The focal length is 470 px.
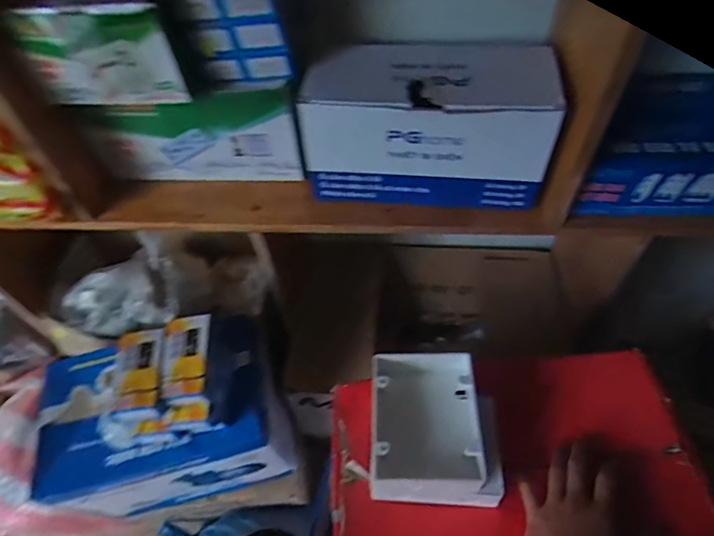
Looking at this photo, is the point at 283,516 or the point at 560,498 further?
the point at 283,516

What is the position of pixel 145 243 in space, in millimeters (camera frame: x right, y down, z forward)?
(-357, -42, 800)

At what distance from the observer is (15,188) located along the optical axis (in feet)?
1.85

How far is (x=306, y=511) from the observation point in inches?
36.23

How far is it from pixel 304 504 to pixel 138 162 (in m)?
0.69

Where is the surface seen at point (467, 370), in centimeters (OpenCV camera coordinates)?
(12.1, 11.1, 51.4)

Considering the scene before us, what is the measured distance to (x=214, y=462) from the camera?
2.260ft

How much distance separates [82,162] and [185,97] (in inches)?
6.77

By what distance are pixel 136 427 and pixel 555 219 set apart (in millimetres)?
599

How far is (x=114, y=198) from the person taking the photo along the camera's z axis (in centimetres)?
63.9

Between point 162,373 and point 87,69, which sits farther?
point 162,373

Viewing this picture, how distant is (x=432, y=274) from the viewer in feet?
2.96

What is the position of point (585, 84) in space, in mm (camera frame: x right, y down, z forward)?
(262, -210, 541)

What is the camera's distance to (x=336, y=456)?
0.54 meters

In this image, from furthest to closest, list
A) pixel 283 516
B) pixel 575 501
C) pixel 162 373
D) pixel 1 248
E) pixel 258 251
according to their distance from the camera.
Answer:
pixel 283 516
pixel 1 248
pixel 258 251
pixel 162 373
pixel 575 501

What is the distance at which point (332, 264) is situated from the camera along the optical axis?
820 millimetres

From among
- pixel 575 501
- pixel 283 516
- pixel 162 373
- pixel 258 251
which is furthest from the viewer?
pixel 283 516

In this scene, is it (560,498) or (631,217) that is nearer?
(560,498)

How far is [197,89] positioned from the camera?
55.1 cm

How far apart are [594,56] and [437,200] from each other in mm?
232

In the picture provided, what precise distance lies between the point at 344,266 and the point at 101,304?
0.41 meters

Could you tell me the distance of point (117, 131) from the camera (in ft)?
1.99

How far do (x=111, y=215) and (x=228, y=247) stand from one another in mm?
314
